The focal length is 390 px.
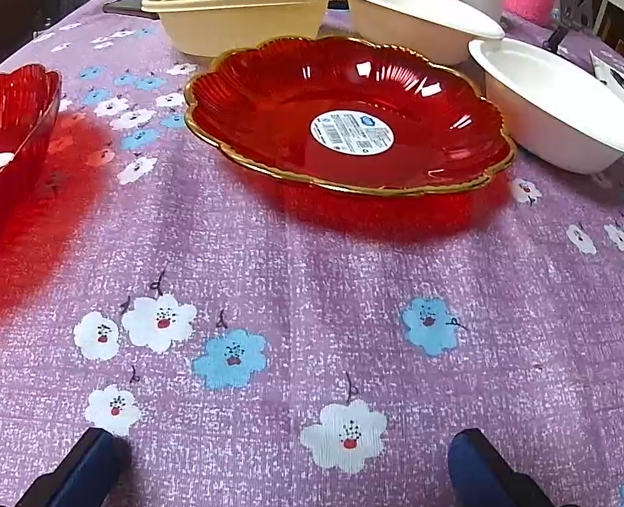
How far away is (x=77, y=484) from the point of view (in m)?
0.069

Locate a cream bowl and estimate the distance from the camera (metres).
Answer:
(241, 17), 0.204 metres

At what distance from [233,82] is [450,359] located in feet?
0.580

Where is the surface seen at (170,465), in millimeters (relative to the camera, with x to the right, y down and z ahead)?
(-41, 61, 97)

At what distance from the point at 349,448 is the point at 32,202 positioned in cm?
18.7

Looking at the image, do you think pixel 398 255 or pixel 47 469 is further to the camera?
pixel 398 255

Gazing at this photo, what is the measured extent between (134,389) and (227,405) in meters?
0.032

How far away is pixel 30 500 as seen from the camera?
0.182 ft

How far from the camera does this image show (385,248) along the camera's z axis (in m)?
0.153

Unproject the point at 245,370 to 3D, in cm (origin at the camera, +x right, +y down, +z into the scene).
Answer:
(-2.1, 3.7, 11.8)

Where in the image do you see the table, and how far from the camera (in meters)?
(286,282), 0.140 meters

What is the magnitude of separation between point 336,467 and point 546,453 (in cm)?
7.4

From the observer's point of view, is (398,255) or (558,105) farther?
(558,105)

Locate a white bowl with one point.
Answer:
(420, 17)

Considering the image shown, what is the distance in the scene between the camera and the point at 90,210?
16.0 centimetres

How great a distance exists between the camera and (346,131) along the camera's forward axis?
0.663 feet

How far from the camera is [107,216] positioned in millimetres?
158

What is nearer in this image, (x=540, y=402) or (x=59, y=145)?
(x=540, y=402)

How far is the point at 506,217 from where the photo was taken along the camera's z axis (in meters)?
0.171

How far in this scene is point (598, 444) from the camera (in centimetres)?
10.4

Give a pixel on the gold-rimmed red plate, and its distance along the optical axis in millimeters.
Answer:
(349, 119), 210 millimeters
